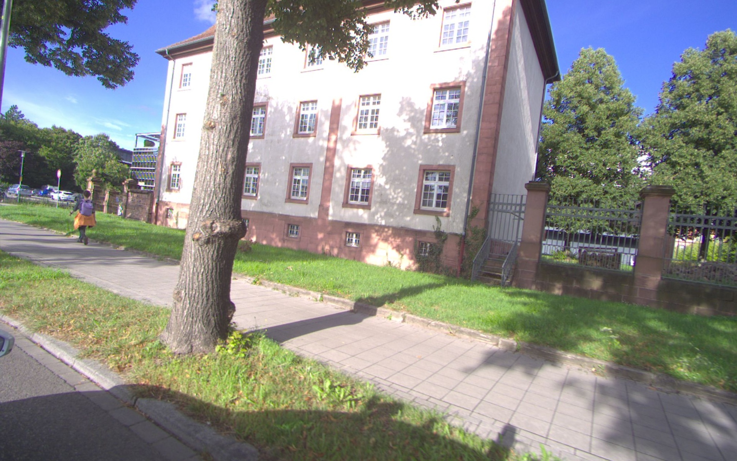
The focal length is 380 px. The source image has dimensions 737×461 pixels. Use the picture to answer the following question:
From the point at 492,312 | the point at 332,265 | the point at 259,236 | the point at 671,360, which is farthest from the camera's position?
the point at 259,236

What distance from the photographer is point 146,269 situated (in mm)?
8705

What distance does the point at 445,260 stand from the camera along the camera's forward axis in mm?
15284

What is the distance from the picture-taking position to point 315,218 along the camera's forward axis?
743 inches

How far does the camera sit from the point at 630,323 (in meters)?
7.36

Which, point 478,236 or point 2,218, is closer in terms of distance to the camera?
point 478,236

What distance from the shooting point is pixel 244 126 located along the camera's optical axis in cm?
365

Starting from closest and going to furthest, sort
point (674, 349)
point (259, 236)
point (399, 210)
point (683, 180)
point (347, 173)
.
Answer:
1. point (674, 349)
2. point (399, 210)
3. point (347, 173)
4. point (259, 236)
5. point (683, 180)

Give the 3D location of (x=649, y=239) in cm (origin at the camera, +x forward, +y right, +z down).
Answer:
(1181, 870, -3)

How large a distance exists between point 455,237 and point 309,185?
8.07 metres

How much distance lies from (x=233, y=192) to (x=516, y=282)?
12.3 meters

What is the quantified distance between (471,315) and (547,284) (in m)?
8.12

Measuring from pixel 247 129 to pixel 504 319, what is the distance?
479 cm

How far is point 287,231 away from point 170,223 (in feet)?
34.9

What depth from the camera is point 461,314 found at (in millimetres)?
6474

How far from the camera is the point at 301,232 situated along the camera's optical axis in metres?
19.3

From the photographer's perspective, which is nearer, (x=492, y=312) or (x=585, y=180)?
(x=492, y=312)

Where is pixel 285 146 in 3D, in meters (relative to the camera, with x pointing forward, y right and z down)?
(20.24, -4.53, -4.83)

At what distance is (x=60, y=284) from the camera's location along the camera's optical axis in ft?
20.2

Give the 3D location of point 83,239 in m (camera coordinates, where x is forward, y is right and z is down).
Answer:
(11.51, -8.70, -0.04)

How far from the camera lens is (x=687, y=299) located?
1125 cm

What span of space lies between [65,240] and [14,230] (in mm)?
2858

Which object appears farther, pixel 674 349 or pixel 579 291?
pixel 579 291
